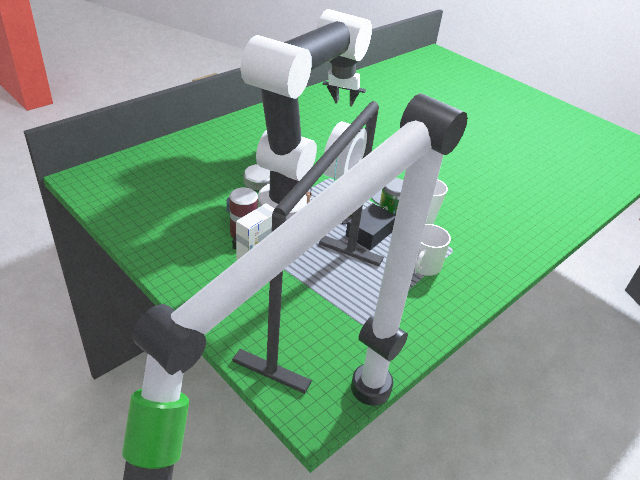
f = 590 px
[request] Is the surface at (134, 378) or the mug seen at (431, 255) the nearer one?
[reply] The mug seen at (431, 255) is closest.
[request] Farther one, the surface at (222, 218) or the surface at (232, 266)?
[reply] It's the surface at (222, 218).
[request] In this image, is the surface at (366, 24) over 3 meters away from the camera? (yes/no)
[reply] no
